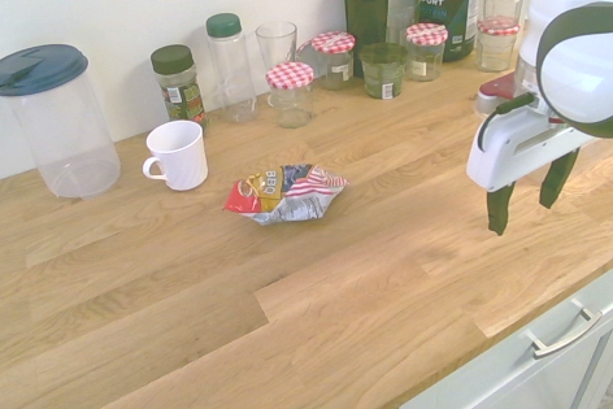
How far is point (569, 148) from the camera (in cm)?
57.3
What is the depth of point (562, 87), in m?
0.38
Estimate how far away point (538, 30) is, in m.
0.48
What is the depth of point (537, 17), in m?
0.47
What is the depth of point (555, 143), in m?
0.55
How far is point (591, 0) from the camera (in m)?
0.43
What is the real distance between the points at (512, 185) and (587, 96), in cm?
21.5
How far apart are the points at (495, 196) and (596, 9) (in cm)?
27.2
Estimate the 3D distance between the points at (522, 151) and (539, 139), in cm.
2.7
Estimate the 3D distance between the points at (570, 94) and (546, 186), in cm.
29.9
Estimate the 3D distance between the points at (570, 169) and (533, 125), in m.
0.15
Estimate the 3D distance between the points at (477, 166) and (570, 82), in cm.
17.2
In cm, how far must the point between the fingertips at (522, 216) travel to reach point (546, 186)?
4.8
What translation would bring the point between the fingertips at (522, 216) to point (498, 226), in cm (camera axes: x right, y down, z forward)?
-4.0, 0.8, -3.0
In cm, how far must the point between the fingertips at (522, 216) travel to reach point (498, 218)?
5.8
